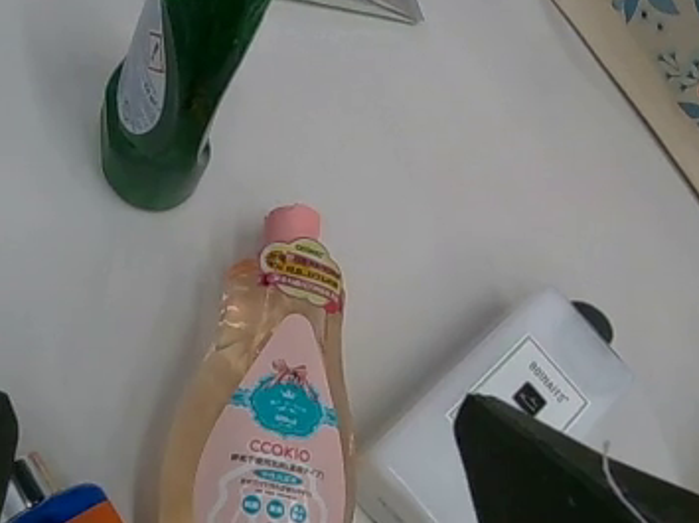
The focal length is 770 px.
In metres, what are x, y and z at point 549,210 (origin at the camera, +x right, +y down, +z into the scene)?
(0.131, -0.033, 0.536)

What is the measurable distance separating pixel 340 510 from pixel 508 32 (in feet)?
1.318

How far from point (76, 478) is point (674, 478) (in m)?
0.352

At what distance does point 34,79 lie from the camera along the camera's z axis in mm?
413

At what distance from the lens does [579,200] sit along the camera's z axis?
55.2 cm

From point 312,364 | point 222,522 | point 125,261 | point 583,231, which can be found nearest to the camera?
point 222,522

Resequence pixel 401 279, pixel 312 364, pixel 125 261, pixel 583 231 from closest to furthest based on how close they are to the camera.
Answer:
1. pixel 312 364
2. pixel 125 261
3. pixel 401 279
4. pixel 583 231

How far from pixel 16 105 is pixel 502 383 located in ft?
0.969

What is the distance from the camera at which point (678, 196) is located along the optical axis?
23.51 inches

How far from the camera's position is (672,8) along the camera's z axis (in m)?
0.580

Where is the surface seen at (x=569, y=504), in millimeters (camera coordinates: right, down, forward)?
(29, 32, 104)

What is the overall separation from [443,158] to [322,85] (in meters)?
0.091

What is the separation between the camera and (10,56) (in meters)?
0.414

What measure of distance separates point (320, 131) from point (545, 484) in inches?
15.36

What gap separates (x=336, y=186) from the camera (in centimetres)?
46.9

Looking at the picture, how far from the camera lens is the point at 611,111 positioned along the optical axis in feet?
1.993

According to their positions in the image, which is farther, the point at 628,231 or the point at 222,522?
the point at 628,231

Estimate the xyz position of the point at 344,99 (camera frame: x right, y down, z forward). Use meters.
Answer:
(-0.004, -0.103, 0.502)

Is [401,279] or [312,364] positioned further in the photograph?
[401,279]

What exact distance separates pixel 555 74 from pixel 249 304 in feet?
1.144

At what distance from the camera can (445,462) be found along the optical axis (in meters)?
0.368

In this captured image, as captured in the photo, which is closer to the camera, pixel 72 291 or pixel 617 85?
pixel 72 291

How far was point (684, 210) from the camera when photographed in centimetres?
59.3
